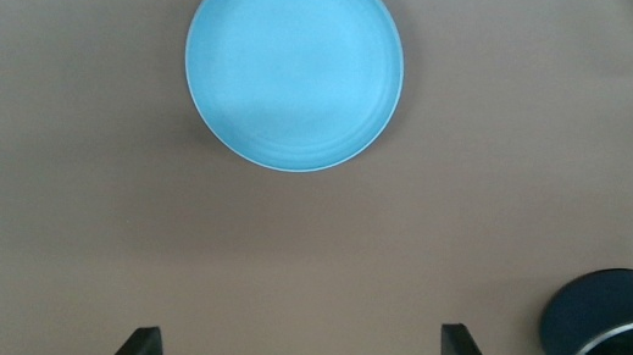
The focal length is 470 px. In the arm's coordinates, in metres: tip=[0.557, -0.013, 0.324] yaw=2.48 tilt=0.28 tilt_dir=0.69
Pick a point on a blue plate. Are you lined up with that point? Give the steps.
Blue plate: pixel (293, 61)
Where the gripper would land: (340, 96)
Gap right in the image ≈ -0.045 m
Gap up in the image ≈ 0.033 m
Image right, in the arm's axes = (cos(yaw), sin(yaw)) = (cos(2.48), sin(2.48)) = (-0.789, 0.614)
Image up, in the arm's axes = (-sin(yaw), cos(yaw)) = (-0.614, -0.789)
Move = gap right × image right + gap up × image up = -0.045 × (-0.789, 0.614) + 0.033 × (-0.614, -0.789) = (0.015, -0.054) m
New position = tip + move = (0.557, -0.013) + (0.015, -0.054) = (0.572, -0.067) m
Distance to move = √(0.015² + (-0.054)²) = 0.056 m
Lined up (within 0.02 m)? 0.056 ≥ 0.02, so no
